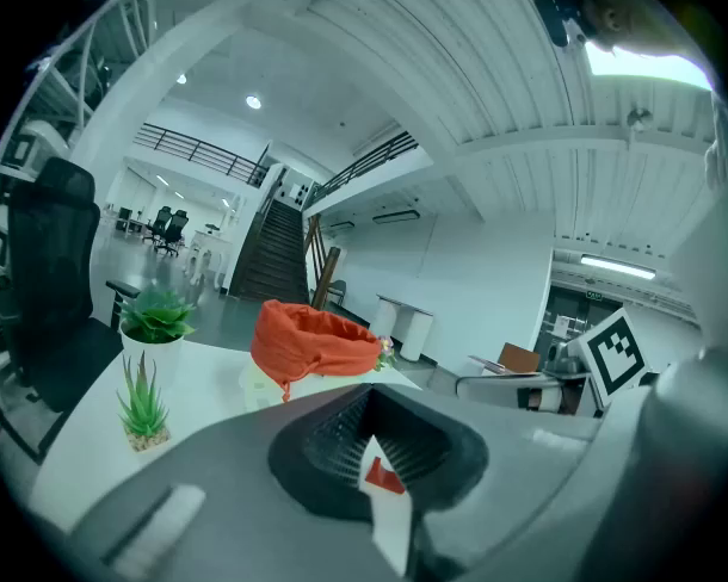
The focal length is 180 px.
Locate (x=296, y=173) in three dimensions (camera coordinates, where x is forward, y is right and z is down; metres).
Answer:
(5.106, -2.203, -3.834)

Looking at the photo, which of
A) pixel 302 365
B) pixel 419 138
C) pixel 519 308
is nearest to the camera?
pixel 302 365

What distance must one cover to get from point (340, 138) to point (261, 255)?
4011 millimetres

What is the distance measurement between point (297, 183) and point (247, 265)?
4254 mm

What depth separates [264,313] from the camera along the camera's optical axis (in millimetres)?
198

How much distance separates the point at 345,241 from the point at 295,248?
1381 mm

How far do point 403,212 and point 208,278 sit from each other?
11.113 feet

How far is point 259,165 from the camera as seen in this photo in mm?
4374

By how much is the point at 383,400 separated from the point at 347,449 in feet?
0.106

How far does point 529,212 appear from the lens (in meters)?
1.829

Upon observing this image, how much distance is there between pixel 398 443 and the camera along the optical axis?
7.5 centimetres

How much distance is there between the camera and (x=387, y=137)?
345.6cm

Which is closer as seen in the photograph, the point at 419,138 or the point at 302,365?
the point at 302,365

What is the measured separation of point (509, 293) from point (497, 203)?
1272mm

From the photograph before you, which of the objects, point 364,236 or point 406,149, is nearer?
point 406,149

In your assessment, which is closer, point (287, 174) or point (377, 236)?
point (377, 236)

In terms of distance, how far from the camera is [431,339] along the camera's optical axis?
249.5 centimetres

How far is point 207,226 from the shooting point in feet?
11.290

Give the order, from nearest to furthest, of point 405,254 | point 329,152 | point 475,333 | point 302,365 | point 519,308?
point 302,365 < point 519,308 < point 475,333 < point 405,254 < point 329,152

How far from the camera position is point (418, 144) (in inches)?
87.01

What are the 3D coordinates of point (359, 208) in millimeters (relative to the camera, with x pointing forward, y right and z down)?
(3755, -96, -1823)

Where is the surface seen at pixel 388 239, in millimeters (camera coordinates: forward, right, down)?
(3635, 504, -1080)

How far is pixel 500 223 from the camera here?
212.2 cm
